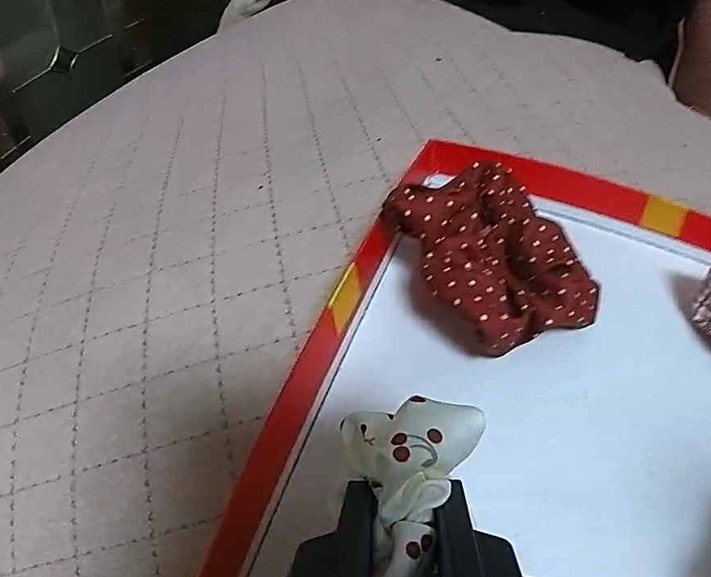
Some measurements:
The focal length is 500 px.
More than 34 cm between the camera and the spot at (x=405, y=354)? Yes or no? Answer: No.
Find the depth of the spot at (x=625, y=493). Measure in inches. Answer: 5.9 in.
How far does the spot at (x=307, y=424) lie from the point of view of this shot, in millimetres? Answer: 177 mm.
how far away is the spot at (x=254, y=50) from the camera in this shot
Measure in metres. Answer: 0.504 m.
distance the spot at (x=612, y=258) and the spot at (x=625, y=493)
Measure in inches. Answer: 5.2 in.
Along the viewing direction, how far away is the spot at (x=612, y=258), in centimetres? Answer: 23.9 cm.
